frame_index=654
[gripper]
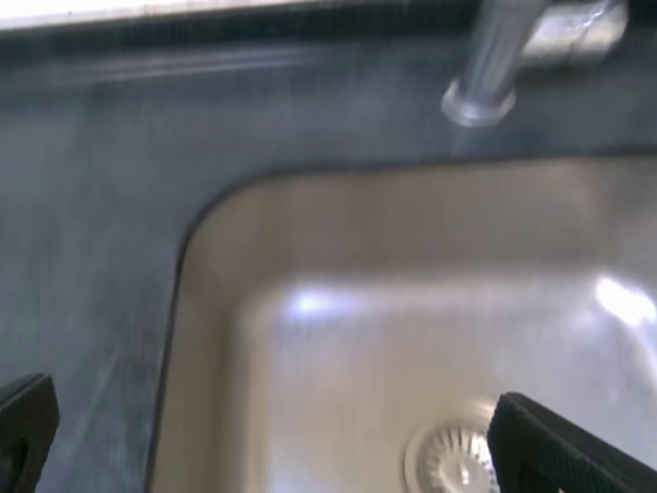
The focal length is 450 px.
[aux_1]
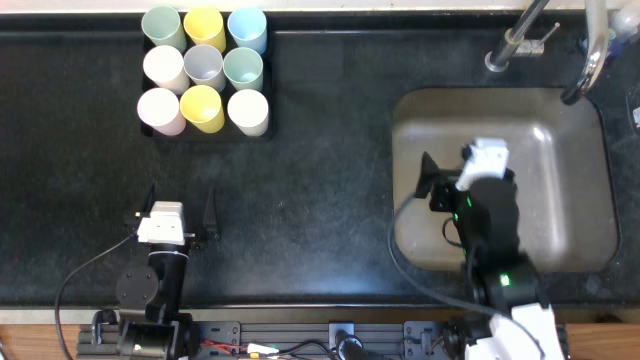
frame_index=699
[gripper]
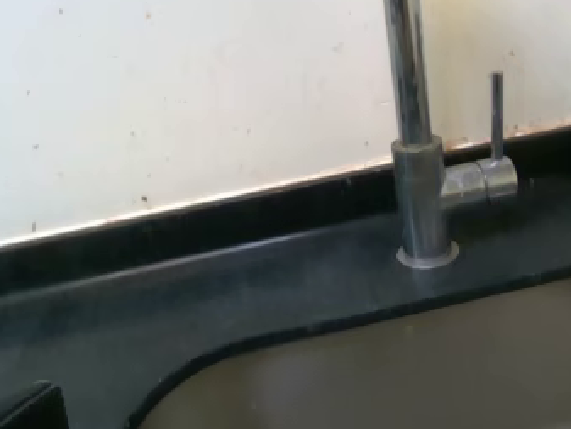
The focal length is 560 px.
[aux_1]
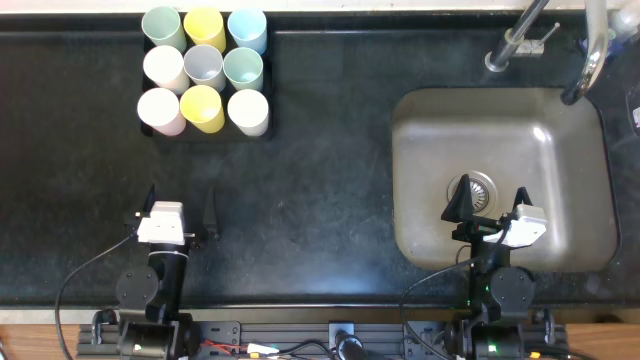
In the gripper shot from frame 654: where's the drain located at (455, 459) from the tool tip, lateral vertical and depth Right: 0.148 m / down: 0.252 m / forward: 0.178 m.
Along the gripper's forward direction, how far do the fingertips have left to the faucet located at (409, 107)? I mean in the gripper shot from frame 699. 0.304 m.
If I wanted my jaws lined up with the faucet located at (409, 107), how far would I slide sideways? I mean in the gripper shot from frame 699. Right: 0.044 m.
